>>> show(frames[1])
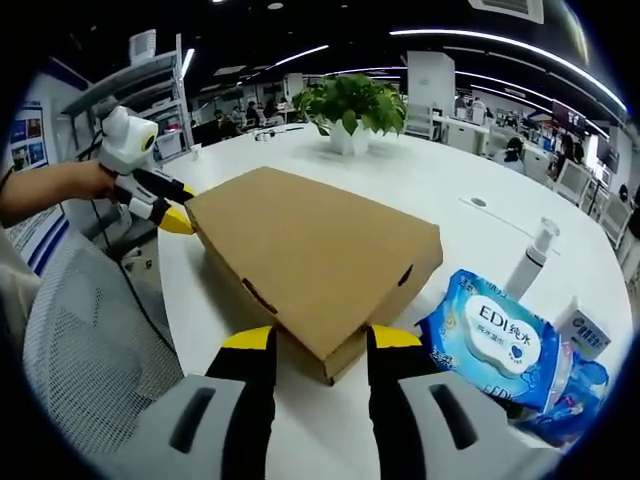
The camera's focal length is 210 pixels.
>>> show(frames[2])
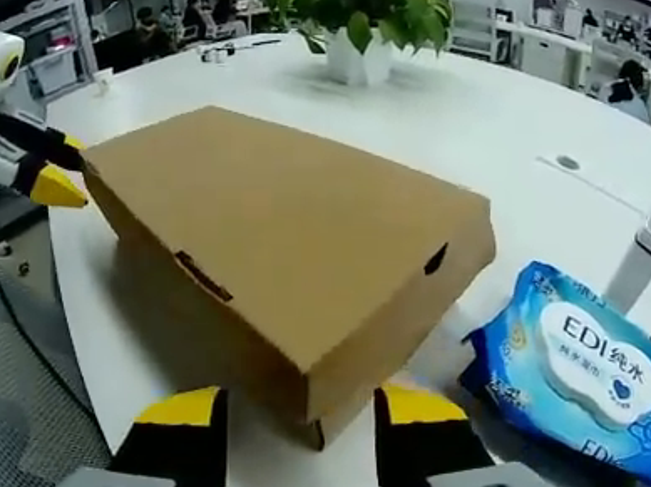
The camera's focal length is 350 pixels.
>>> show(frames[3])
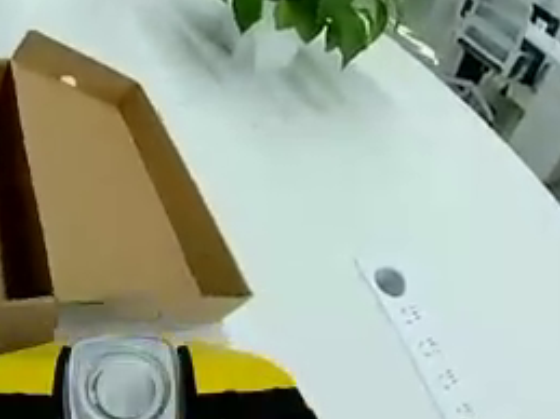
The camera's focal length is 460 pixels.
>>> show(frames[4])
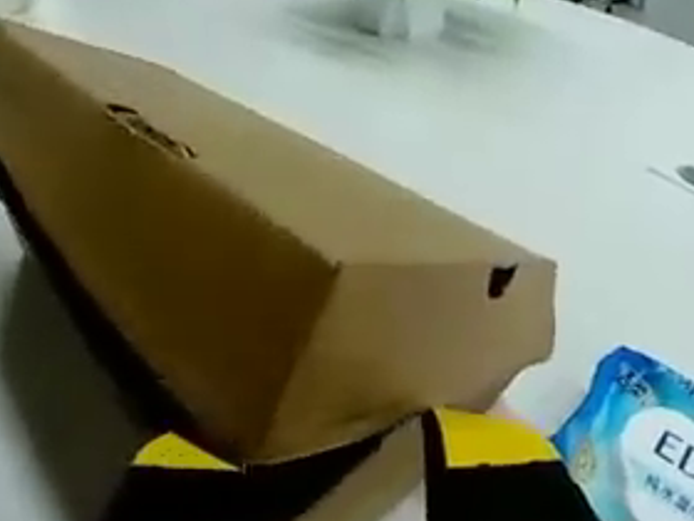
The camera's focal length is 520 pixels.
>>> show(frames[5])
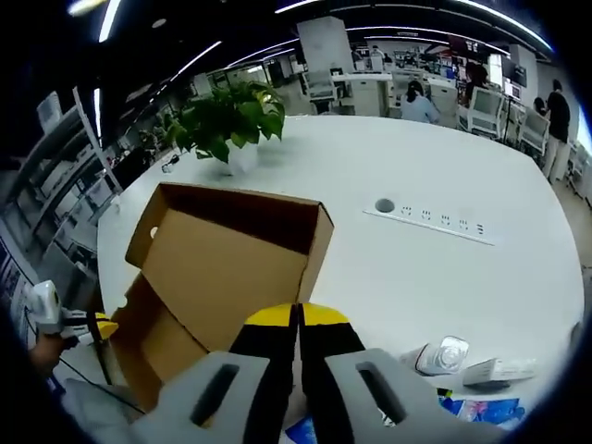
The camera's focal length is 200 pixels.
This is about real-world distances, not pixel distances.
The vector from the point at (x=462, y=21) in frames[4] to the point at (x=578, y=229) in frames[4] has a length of 55.0 cm.
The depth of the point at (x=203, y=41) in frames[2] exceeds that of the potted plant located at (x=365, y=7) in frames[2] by 434.9 cm.
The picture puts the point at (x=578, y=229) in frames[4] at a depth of 36.8 cm.
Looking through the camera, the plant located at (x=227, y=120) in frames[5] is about 44.6 cm away.
